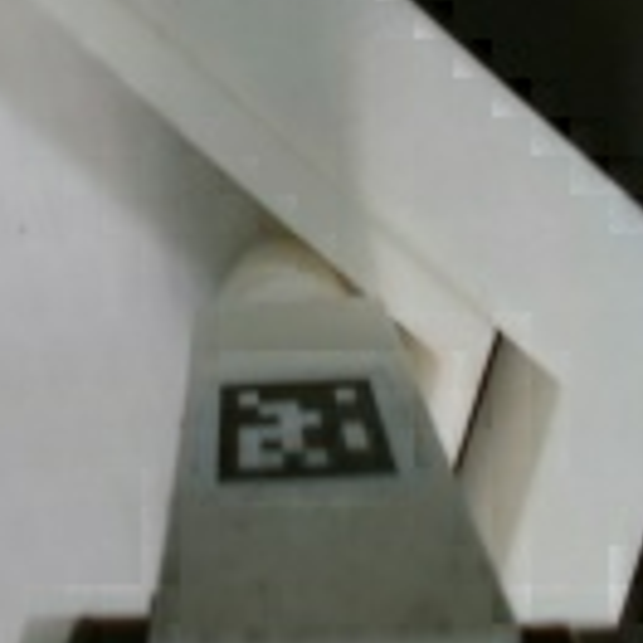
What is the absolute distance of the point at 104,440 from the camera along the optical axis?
156 millimetres

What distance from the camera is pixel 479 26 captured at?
0.153 m

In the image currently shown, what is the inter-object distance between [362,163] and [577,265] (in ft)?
0.120

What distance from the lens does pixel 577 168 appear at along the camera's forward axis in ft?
0.420

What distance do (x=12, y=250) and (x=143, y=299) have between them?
2.7 centimetres

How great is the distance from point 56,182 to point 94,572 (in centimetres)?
4.6

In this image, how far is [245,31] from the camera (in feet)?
0.399

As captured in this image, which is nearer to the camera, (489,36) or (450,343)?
(450,343)

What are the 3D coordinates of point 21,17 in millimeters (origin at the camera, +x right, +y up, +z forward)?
(-58, 33, 145)

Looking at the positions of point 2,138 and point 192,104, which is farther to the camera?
point 2,138

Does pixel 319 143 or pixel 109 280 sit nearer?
pixel 319 143

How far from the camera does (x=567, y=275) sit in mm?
130

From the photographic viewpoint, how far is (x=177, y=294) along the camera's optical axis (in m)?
0.154

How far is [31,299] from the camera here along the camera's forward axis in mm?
151

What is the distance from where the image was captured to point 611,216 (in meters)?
0.130

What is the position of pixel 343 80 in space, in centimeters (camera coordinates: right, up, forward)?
(0.4, 2.2, 12.4)

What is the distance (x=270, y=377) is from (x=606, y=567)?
72 millimetres

